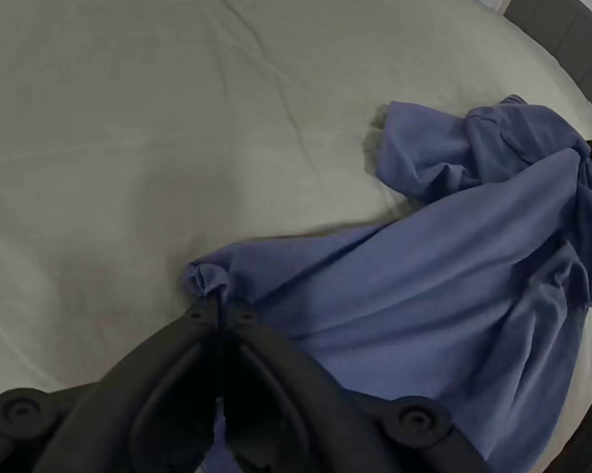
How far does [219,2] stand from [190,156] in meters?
0.180

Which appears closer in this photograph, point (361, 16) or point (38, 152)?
point (38, 152)

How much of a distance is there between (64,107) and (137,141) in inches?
2.26

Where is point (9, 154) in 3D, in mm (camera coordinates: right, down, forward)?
(-147, -36, 89)

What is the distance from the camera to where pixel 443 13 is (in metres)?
0.385

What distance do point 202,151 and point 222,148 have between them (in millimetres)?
10

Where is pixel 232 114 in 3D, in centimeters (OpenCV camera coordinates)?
(-3.3, -6.5, 13.9)

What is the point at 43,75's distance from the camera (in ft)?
0.358

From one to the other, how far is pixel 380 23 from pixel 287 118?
0.723ft

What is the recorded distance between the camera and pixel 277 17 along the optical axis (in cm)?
19.5

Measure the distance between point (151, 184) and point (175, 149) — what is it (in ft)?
0.073

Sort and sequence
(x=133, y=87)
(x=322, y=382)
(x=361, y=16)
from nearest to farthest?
1. (x=322, y=382)
2. (x=133, y=87)
3. (x=361, y=16)

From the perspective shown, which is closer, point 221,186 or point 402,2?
point 221,186

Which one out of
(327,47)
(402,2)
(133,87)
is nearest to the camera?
(133,87)

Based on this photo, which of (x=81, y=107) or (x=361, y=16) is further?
(x=361, y=16)

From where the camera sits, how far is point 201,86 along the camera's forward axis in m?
0.140

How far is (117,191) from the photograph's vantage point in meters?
0.106

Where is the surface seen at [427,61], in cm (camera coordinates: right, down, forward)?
(14.9, -16.8, 24.0)

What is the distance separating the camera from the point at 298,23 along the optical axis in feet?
0.649

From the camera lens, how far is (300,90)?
16.1cm

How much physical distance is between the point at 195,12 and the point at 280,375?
0.252m

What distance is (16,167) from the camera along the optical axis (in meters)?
0.089

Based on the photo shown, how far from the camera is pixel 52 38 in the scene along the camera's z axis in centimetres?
12.1
